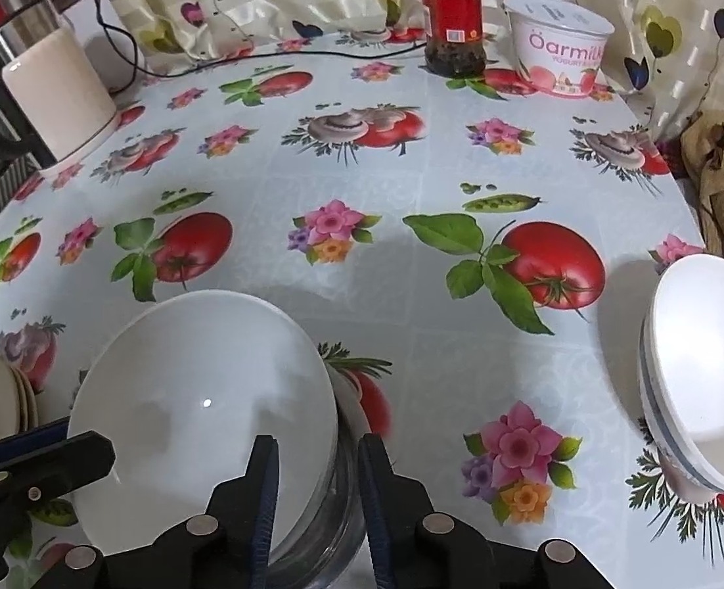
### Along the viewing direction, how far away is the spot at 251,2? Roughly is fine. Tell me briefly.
Approximately 421mm.

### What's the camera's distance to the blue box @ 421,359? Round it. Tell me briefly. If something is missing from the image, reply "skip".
skip

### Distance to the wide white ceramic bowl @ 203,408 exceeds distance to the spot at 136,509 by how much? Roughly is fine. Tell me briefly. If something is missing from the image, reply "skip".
I'd say 36mm.

